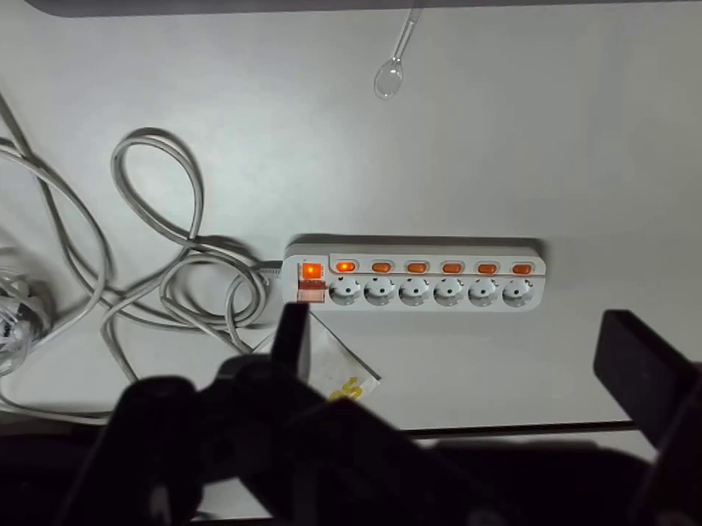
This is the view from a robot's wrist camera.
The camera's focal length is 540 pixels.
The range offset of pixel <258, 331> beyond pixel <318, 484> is 23.9 in.
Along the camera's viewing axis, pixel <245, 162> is 23.9 in out.
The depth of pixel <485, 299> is 26.0 in.
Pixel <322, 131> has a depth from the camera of 23.4 in.
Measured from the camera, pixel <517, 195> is 25.0 in away.
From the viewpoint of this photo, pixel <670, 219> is 25.7 in away.
